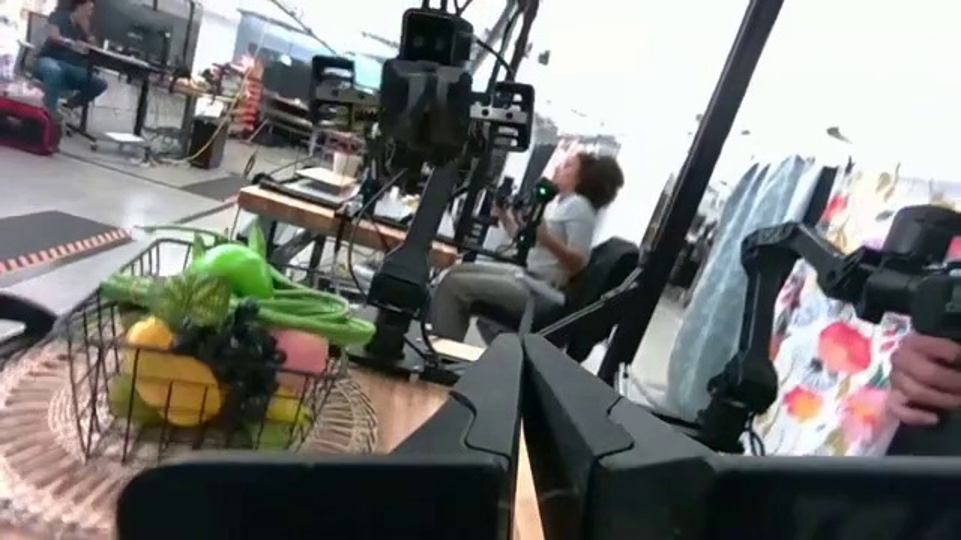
**For my lab report, what is the width of the yellow fruit located at (174, 380)? A rough figure will do. Write numbers in words.**
Two inches.

**How long is the yellow fruit located at (174, 380) from one end to the other? A rough figure will do. Write numbers in words.**
Four inches.

